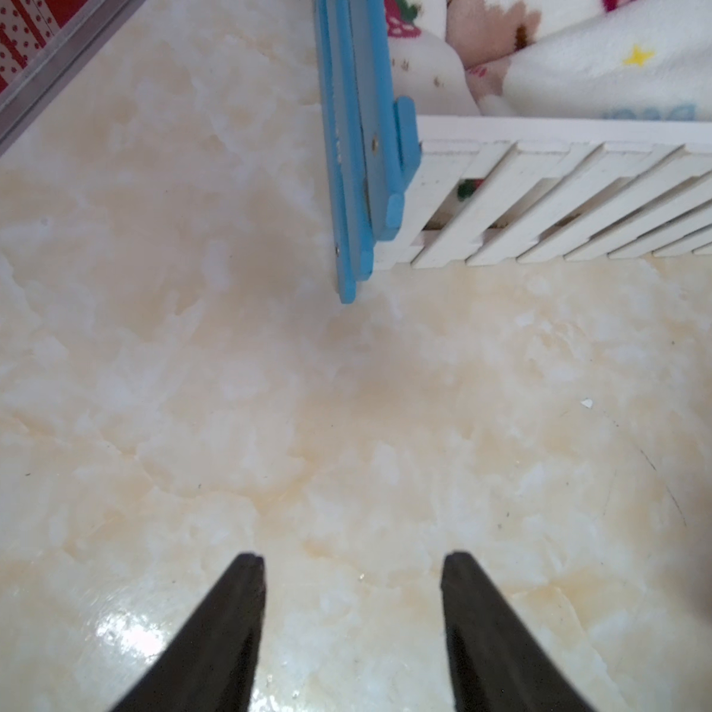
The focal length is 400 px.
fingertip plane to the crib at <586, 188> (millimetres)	103
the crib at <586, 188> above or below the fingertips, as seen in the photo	above
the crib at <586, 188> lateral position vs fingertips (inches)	4 to the right
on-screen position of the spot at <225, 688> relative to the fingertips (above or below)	below
